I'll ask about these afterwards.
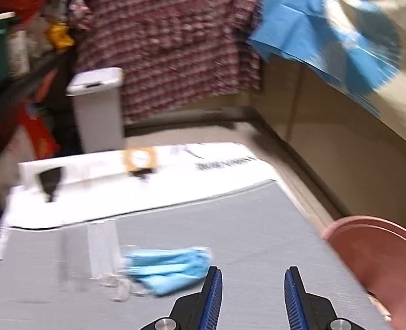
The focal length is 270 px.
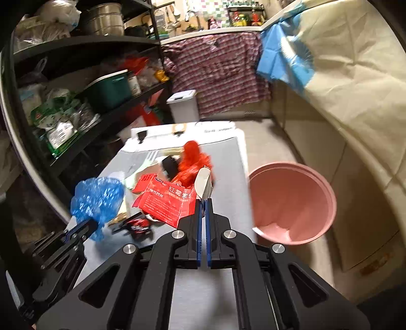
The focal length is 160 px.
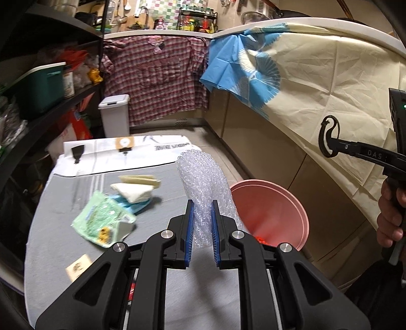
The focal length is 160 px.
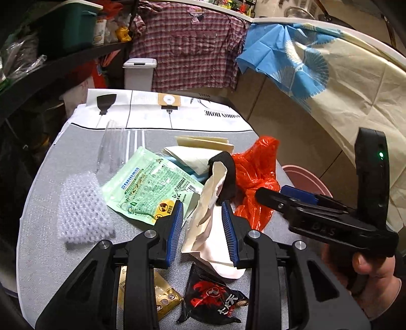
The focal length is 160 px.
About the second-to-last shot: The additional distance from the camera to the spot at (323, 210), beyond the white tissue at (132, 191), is 111 millimeters.
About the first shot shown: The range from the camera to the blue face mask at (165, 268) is 281 millimeters.
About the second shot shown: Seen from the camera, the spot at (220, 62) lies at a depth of 1009 millimeters.
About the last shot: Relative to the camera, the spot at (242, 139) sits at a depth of 344 millimeters.
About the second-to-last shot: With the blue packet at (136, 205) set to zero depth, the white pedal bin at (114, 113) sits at 559 millimeters.
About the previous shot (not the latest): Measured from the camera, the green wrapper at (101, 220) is 221 millimeters away.
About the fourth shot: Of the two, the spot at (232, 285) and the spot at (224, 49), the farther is the spot at (224, 49).
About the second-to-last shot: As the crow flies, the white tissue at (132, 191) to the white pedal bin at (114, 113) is 796 millimeters.
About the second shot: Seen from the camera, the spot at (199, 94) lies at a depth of 1197 millimeters.
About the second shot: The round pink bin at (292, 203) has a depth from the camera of 450 millimeters.
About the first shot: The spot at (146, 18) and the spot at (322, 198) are 982 millimeters apart.
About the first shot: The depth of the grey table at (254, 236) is 340 millimeters.
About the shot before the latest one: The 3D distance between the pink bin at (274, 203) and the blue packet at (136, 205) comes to 398 millimeters.
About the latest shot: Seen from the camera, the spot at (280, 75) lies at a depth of 578 millimeters.
